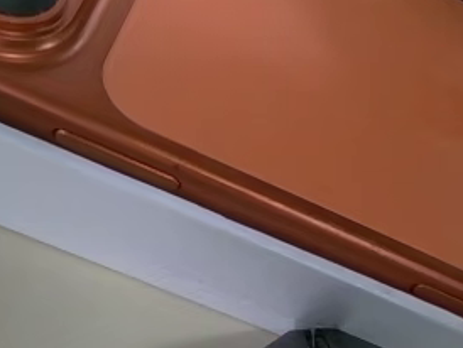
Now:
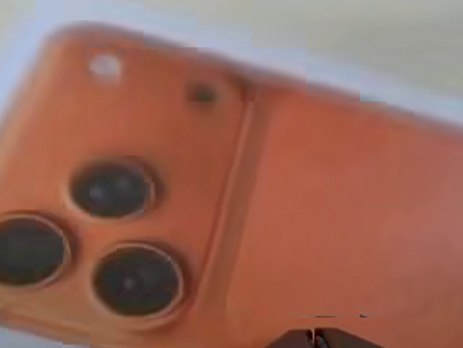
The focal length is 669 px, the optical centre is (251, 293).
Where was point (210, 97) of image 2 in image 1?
out of view
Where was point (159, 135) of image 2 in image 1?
out of view
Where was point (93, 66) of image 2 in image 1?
out of view
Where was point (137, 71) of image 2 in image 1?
out of view
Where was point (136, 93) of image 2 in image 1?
out of view
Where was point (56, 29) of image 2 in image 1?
out of view
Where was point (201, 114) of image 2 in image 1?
out of view
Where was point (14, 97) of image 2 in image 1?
out of view
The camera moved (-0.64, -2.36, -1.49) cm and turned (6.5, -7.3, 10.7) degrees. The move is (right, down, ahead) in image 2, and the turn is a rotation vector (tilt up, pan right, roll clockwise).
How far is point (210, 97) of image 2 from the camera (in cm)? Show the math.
Match in image 1: out of view, so can't triangulate
Depth ≈ 12.4 cm
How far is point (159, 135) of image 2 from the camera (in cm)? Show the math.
Match in image 1: out of view, so can't triangulate
Depth ≈ 11.8 cm
